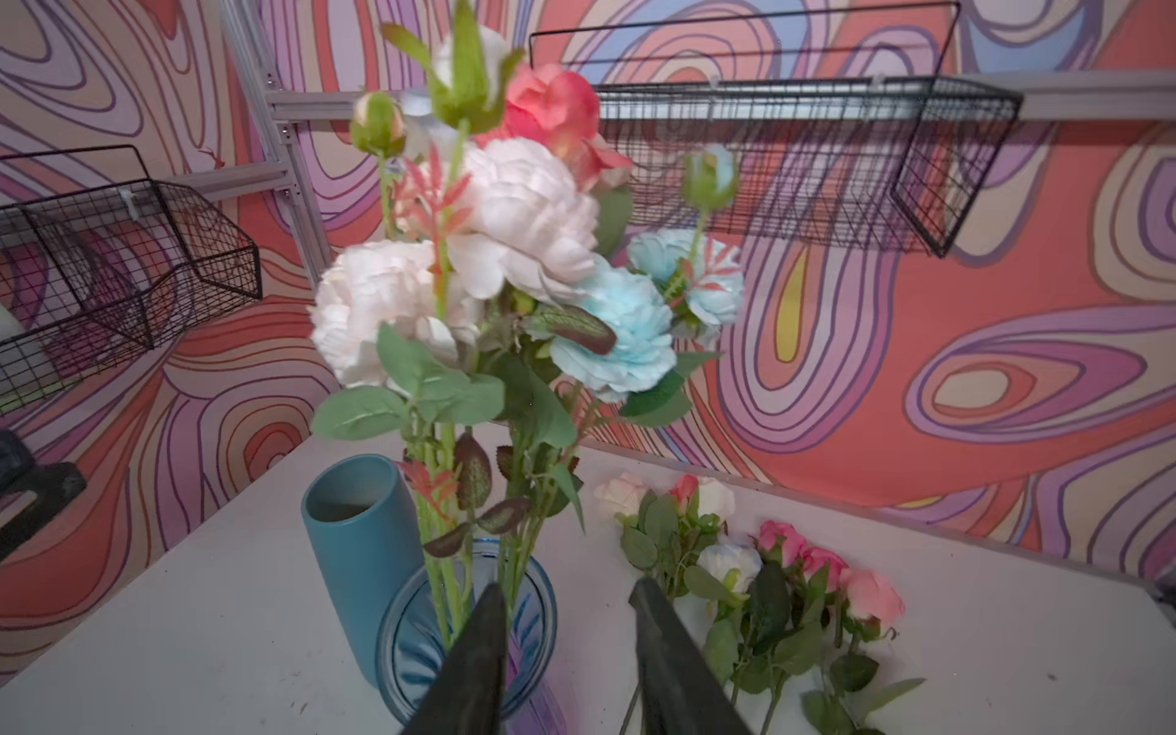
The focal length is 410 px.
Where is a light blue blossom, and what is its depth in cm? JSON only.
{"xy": [622, 297], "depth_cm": 17.8}
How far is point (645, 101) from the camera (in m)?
0.417
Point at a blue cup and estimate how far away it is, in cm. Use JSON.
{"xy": [369, 549], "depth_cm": 31.0}
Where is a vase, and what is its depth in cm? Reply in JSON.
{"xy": [410, 654], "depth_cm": 23.4}
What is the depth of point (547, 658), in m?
0.216
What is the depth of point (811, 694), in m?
0.376
